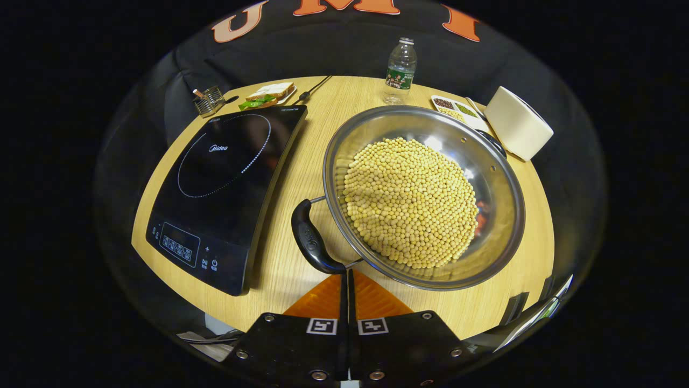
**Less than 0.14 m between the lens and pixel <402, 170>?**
No.

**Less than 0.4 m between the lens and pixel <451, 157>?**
Yes.

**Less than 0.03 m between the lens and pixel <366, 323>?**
No.

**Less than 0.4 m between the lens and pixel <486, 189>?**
Yes.

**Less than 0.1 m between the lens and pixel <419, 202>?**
No.

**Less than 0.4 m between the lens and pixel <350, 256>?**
Yes.

